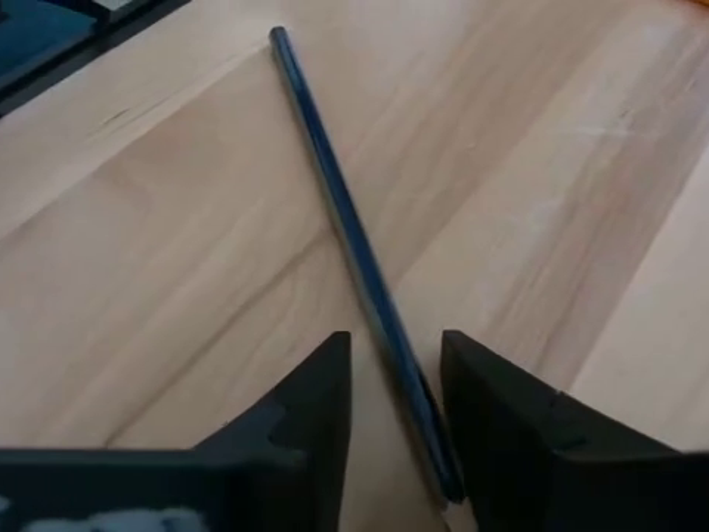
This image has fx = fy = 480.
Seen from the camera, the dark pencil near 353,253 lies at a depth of 108 mm.
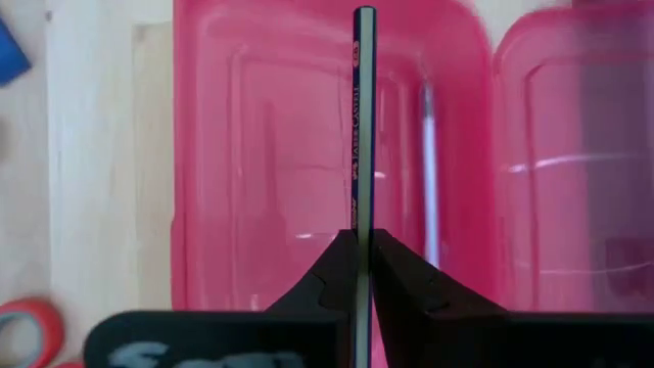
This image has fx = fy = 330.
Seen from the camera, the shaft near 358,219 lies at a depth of 102 mm.
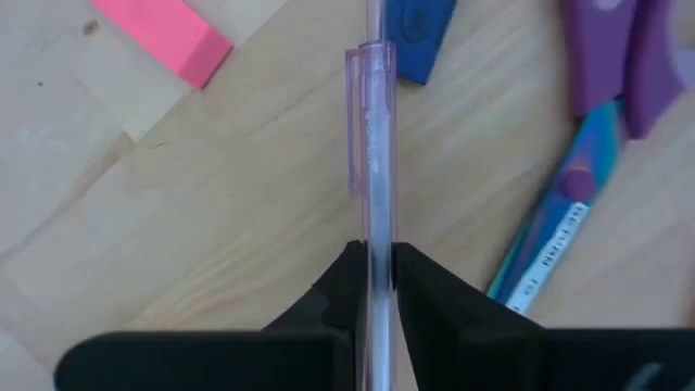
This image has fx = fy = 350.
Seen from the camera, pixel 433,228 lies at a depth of 124 mm.
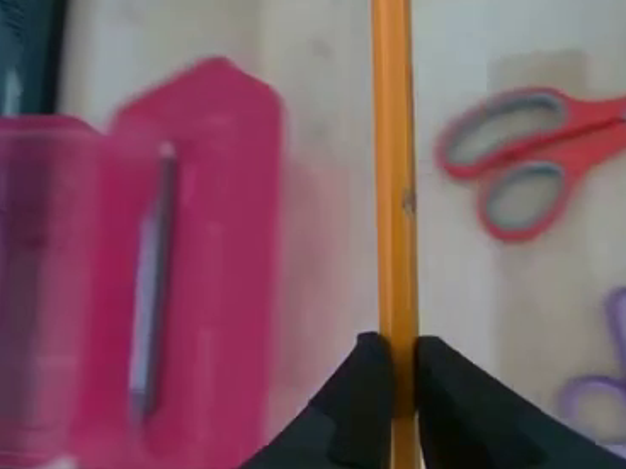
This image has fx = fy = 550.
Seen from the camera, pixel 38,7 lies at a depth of 408 mm.
